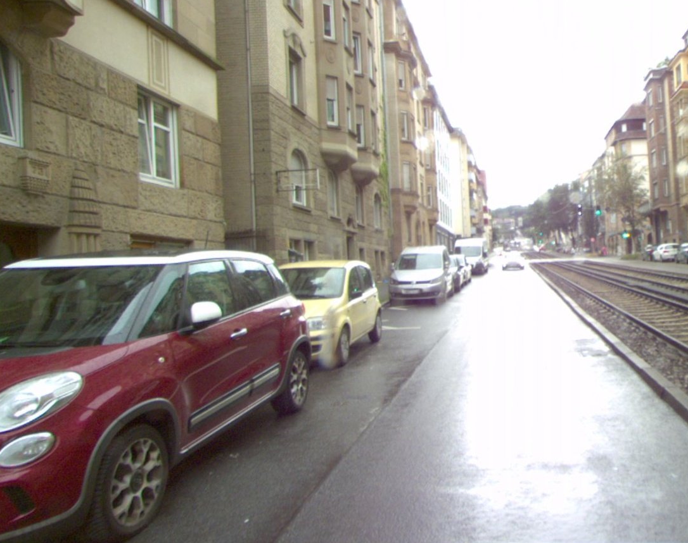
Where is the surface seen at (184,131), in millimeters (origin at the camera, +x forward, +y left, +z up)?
(13615, 3075, 2975)

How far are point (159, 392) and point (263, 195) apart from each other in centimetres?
1407

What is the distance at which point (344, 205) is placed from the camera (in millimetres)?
24438

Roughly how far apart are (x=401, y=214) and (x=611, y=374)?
1173 inches

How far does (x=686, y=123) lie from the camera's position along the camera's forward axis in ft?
141

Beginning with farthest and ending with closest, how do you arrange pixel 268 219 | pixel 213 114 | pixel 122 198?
pixel 268 219 > pixel 213 114 > pixel 122 198

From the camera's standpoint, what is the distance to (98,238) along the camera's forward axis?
36.5 feet

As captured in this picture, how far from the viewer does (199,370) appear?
4591 mm

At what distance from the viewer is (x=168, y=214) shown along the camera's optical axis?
510 inches

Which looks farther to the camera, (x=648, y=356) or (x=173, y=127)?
(x=173, y=127)

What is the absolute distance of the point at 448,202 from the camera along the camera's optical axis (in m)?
59.8

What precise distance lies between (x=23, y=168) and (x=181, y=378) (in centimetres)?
651

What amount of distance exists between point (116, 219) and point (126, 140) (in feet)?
4.90

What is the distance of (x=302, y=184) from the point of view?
20649mm

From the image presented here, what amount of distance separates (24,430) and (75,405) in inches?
9.1

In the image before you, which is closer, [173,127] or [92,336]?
[92,336]

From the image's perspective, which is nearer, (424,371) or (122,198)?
(424,371)

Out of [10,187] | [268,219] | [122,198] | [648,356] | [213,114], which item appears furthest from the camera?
[268,219]

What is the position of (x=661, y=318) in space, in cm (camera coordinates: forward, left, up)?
(1196, -731, -111)

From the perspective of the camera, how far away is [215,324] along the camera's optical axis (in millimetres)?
4897

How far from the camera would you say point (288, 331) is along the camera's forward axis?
6.21m

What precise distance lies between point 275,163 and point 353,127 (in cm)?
653

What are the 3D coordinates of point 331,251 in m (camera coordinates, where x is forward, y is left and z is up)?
(22.33, 0.20, 0.74)
